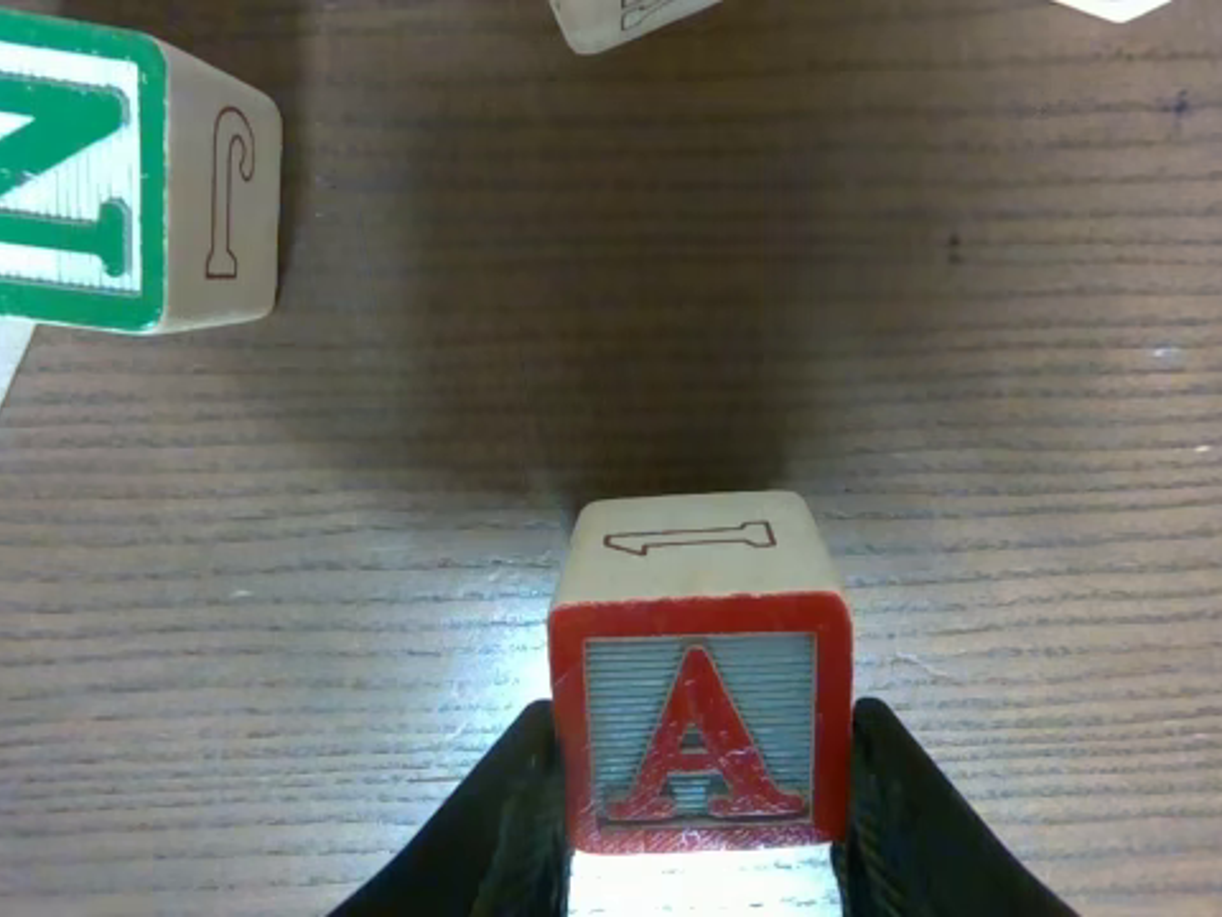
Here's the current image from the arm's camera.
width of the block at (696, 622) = 0.030 m.
